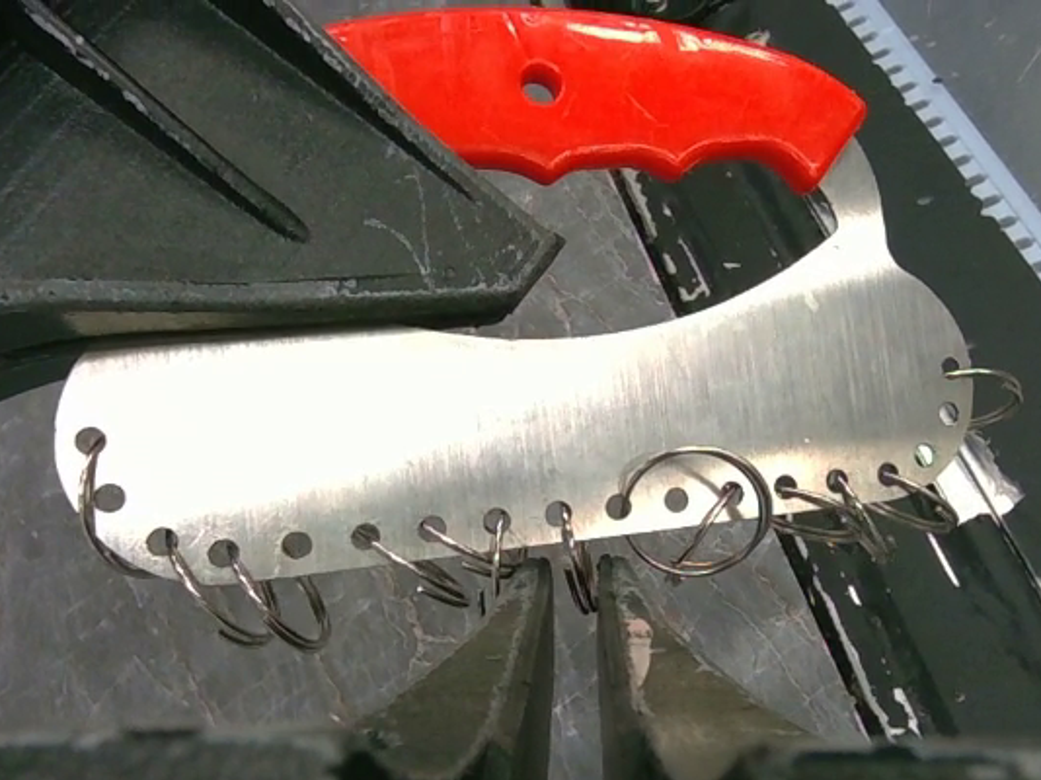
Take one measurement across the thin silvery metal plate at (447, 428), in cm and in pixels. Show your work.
True span ~ 14.0 cm
Edges: (100, 535), (940, 303)
Span in pixels = sqrt((940 - 100)**2 + (535 - 303)**2) = 871 px
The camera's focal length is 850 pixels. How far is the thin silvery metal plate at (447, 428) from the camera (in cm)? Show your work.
Distance from the camera = focal length * true span / span in pixels = 850 * 14.0 / 871 = 13.7 cm
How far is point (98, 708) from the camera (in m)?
0.332
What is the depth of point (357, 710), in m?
0.301
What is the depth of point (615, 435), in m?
0.133
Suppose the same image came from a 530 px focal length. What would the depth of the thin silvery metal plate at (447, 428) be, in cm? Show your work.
Distance from the camera = focal length * true span / span in pixels = 530 * 14.0 / 871 = 8.5 cm
